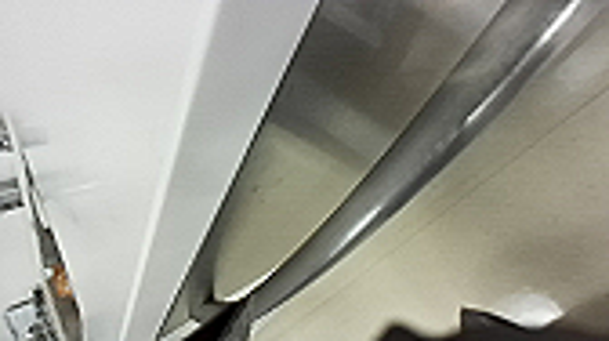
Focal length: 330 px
Q1. Order the spot at pixel (299, 110) and the spot at pixel (415, 175) by distance to the camera: which is closest? Use a full sentence.
A1. Of the spot at pixel (299, 110) and the spot at pixel (415, 175), the lower depth value goes to the spot at pixel (299, 110).

Q2. Would you say the handle bar @ (436, 146) sits under 30 centimetres away from the camera? Write 1 for yes and 0 for no.
A2. 1

Q3. What's the depth to the spot at pixel (552, 143)? Report lengths in centimeters. Roughly is fine. Use a full sentence.
A3. From the viewpoint of this photo, the spot at pixel (552, 143) is 74 centimetres away.

